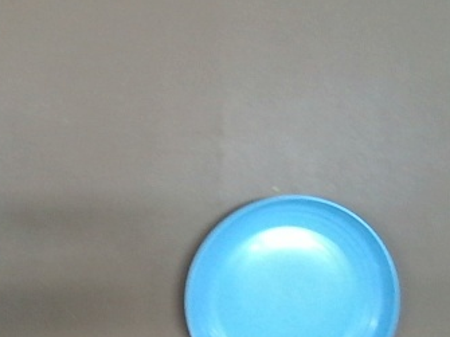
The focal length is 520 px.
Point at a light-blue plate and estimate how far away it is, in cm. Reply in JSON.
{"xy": [294, 286], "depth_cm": 49.5}
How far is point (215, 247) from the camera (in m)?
0.483
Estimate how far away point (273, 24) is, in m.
0.486
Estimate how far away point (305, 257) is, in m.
0.494
